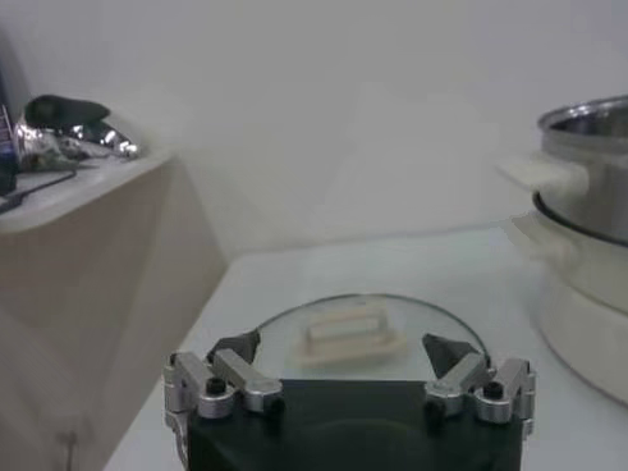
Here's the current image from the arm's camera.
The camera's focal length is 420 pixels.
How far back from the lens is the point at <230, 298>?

The depth is 62.0 centimetres.

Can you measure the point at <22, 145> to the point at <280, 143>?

That's roughly 39.5 centimetres.

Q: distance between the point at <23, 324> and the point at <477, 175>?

~92.3 centimetres

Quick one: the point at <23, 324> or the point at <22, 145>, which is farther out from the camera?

The point at <23, 324> lies farther out.

